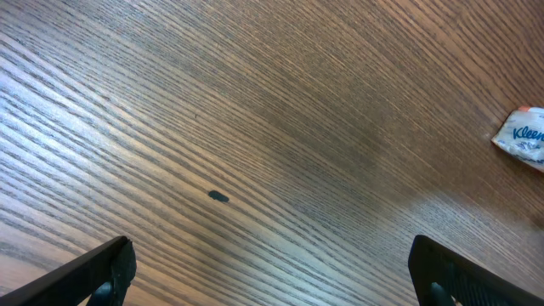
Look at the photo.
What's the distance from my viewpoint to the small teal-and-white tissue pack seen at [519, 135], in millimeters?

Roughly 165 mm.

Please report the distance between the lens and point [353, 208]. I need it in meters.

Close to 0.185 m.

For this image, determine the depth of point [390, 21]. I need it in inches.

5.7 in.

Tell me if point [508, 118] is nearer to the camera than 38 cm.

Yep

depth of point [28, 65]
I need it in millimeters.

It's 132 mm away.

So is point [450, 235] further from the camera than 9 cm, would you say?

Yep

